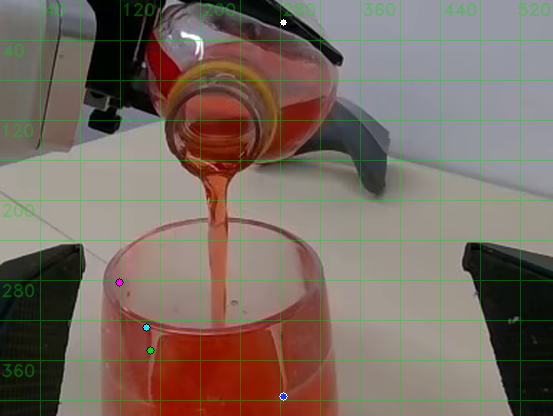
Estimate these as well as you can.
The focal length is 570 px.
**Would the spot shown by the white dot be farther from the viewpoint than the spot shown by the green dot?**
yes

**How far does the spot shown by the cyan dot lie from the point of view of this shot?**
The camera sees the spot shown by the cyan dot at a depth of 6.1 in.

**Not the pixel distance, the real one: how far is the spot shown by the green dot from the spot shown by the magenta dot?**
The spot shown by the green dot and the spot shown by the magenta dot are 1.0 in apart.

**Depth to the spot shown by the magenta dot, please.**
The depth at the spot shown by the magenta dot is 6.6 in.

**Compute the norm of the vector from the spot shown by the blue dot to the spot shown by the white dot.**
The spot shown by the blue dot and the spot shown by the white dot are 4.9 in apart.

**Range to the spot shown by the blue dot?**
The depth at the spot shown by the blue dot is 6.5 in.

